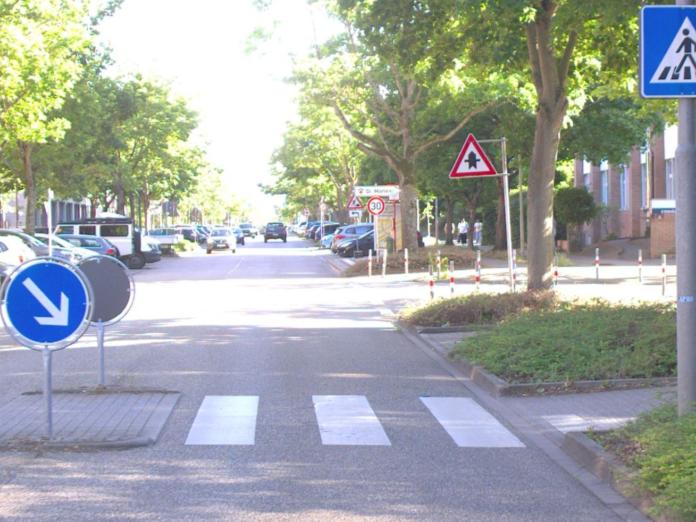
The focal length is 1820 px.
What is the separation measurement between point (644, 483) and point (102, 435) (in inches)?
188

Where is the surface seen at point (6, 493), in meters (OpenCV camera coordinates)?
(-2.02, 1.37, 10.84)

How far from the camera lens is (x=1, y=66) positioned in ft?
160

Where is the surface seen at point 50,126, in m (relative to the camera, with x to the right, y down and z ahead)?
(-8.22, -3.68, 50.54)

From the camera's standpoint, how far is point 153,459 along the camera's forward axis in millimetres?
12375

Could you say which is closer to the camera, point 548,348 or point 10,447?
point 10,447

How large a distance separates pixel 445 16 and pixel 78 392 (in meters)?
16.9

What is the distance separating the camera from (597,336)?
62.8 feet

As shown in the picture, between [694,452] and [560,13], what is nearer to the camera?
[694,452]

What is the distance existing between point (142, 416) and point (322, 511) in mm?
4966

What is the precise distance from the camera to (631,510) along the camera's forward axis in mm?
10504

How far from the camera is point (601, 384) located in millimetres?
17380

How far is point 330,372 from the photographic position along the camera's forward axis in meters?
20.1

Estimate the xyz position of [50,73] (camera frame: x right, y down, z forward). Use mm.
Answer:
(-7843, -4909, 48147)

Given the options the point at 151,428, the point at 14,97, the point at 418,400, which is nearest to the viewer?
the point at 151,428

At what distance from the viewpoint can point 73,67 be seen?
159ft

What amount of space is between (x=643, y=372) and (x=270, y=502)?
7940 mm

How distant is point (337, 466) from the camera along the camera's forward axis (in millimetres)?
12161

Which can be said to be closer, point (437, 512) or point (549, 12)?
point (437, 512)

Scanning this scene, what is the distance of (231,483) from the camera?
1134 cm

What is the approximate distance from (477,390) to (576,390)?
1.24 metres

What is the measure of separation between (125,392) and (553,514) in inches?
301

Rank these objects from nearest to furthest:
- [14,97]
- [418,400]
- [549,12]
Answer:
[418,400]
[549,12]
[14,97]
